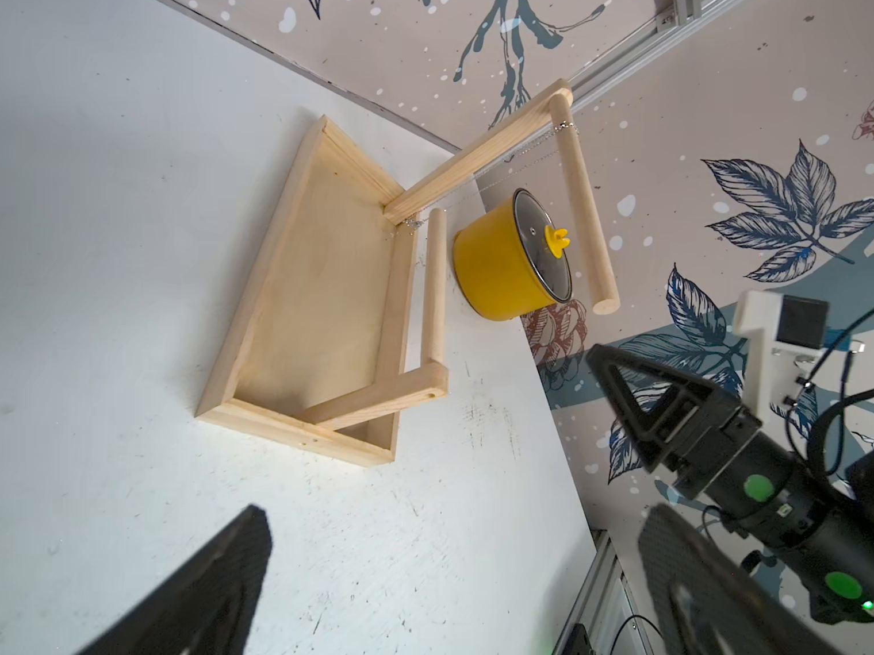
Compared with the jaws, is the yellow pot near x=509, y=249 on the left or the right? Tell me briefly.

My answer: right.

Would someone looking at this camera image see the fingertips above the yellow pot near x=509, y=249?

No.

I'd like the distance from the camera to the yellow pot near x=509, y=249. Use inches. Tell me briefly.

I'd say 20.5 in.

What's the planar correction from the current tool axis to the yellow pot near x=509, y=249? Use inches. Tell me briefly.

Go 2.9 in right and 3.4 in down.

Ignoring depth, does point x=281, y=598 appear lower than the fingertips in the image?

Yes.

